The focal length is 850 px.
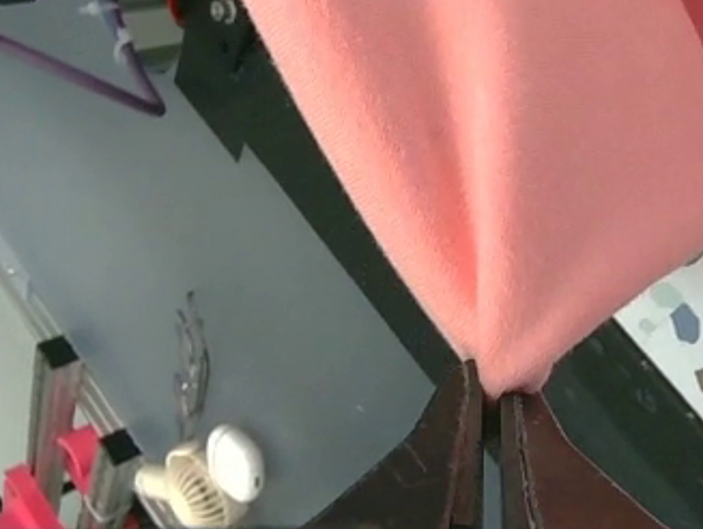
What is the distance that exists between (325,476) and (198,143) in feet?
0.708

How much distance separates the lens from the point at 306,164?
433 millimetres

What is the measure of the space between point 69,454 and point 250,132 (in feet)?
1.913

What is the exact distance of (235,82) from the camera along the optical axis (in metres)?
0.458

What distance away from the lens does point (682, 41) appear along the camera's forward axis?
144 mm

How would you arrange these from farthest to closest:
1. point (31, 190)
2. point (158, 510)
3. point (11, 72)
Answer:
point (158, 510)
point (31, 190)
point (11, 72)

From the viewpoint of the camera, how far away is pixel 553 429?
0.344ft

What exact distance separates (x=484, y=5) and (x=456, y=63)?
1.0cm

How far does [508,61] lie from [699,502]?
24.4 cm

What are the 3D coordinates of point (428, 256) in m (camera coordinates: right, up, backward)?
(0.013, 0.001, -0.135)

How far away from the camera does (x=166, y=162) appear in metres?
0.552

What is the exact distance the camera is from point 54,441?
94.7cm

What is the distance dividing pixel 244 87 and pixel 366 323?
137mm

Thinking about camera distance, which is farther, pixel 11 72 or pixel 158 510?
pixel 158 510

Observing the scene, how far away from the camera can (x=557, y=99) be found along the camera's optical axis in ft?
0.442

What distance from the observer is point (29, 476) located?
104.8cm

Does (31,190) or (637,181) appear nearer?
(637,181)

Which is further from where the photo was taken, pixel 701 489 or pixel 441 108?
pixel 701 489

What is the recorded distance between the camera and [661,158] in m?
0.140

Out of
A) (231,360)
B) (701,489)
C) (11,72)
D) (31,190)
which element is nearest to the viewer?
(701,489)

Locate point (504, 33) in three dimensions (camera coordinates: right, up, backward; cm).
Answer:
(2.5, 3.7, -13.4)

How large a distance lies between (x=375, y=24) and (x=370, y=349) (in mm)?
322

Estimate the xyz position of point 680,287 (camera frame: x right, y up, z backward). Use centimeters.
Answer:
(11.8, -0.8, -29.1)
